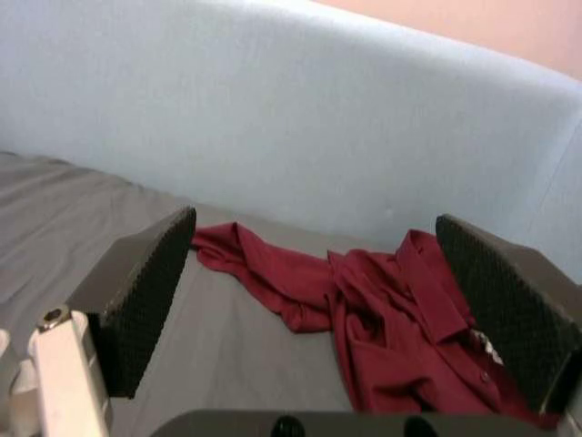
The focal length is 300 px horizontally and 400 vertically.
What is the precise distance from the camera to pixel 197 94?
2.193ft

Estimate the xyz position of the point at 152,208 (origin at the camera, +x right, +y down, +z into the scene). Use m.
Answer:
(-0.272, -0.017, 0.584)

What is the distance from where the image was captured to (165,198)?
632 mm

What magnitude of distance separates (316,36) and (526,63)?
0.46 metres

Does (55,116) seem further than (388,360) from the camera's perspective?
Yes

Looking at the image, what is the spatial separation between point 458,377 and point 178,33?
690 millimetres

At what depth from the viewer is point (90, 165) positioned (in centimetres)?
71.1

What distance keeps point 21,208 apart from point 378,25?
72.2cm

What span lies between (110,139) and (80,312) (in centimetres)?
73.8

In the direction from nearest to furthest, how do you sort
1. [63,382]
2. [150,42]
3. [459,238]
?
[63,382], [459,238], [150,42]

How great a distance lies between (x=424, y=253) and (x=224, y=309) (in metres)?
0.35

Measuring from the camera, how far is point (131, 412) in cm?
30.6

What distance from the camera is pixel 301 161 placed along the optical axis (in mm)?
697

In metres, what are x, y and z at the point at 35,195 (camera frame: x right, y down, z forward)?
(-0.454, -0.033, 0.522)

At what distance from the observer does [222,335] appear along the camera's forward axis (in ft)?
1.30

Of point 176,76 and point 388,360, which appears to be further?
point 176,76

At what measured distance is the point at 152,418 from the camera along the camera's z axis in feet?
1.00

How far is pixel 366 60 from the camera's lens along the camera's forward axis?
0.63 metres

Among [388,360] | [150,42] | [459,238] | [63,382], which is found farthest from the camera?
[150,42]

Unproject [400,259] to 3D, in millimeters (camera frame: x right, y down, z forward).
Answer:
(200, 53, 526)

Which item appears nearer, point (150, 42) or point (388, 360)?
point (388, 360)

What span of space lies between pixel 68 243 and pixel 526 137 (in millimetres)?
914

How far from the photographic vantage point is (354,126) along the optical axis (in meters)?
0.67
